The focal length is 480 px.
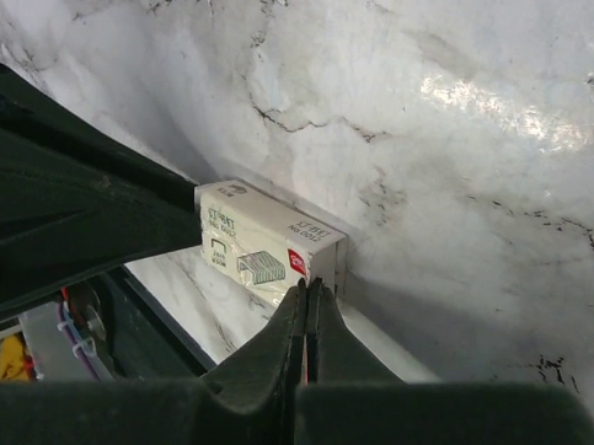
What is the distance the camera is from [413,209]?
0.400 ft

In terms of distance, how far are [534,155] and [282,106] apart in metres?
0.078

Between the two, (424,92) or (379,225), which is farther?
(379,225)

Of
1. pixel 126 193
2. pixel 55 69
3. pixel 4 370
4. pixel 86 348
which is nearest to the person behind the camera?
pixel 126 193

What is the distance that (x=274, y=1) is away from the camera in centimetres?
13.6

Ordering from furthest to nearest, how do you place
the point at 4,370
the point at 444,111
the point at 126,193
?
the point at 4,370 → the point at 126,193 → the point at 444,111

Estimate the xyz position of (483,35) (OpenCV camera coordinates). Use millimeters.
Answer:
(37, -38, 95)

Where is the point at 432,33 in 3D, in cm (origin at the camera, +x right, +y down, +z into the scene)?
(2.9, -4.1, 10.3)

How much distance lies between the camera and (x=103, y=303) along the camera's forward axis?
0.359 m

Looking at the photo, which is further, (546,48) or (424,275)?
(424,275)

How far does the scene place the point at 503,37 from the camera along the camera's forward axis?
9.2 cm

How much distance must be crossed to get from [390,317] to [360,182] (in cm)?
4.2

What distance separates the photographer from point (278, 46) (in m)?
0.141

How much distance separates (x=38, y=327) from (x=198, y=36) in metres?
0.621

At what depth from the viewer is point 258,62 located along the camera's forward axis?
5.89 inches

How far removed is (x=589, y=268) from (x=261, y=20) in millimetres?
109

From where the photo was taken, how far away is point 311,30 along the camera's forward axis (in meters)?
0.129

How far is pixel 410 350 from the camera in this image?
0.140m

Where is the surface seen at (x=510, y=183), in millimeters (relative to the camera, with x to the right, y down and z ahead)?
(46, -8, 100)

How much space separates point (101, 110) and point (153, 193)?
4.54 inches

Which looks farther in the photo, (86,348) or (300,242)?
(86,348)

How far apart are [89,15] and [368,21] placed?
168 mm

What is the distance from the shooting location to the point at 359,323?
15.3 cm
